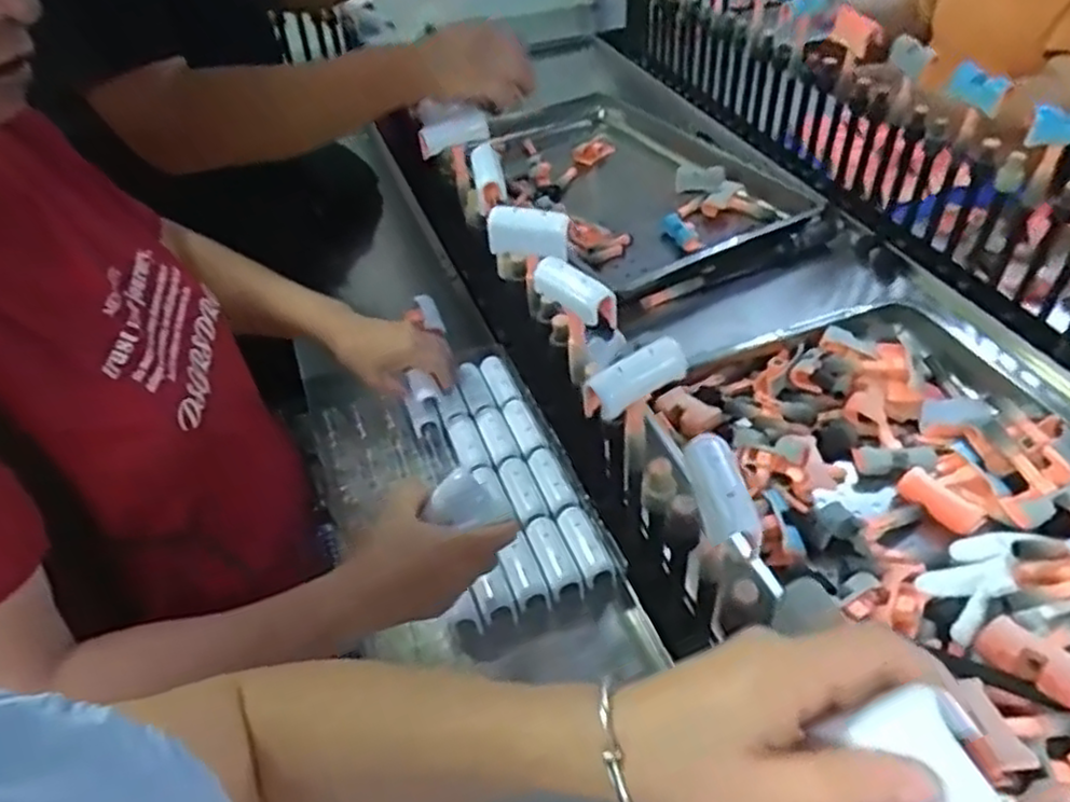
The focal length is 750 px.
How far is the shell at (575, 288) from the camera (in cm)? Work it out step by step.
Edges: (533, 271), (617, 319)
Physical size ~ 7.8 cm
Apparent size = sqrt((617 - 533)**2 + (319 - 271)**2) = 97 px
Distance from the camera = focal length * physical size / apparent size = 750 * 7.8 / 97 = 60.3 cm
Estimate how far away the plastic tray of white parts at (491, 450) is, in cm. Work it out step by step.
Edges: (435, 390), (511, 676)
Physical size ~ 28.9 cm
Apparent size = sqrt((511 - 435)**2 + (676 - 390)**2) = 296 px
Distance from the camera = focal length * physical size / apparent size = 750 * 28.9 / 296 = 73.2 cm
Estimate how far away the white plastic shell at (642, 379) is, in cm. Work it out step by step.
Edges: (585, 409), (683, 351)
Physical size ~ 8.0 cm
Apparent size = sqrt((683 - 585)**2 + (409 - 351)**2) = 114 px
Distance from the camera = focal length * physical size / apparent size = 750 * 8.0 / 114 = 52.6 cm
